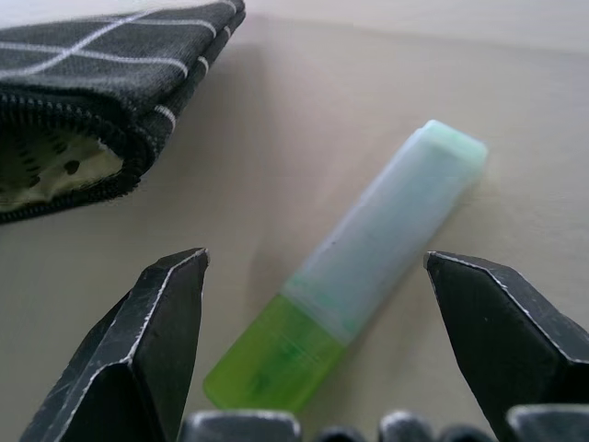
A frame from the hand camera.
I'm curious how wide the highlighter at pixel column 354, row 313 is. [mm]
25 mm
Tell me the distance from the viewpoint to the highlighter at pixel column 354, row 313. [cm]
10.4 cm
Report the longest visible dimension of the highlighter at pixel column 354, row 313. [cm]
11.0 cm
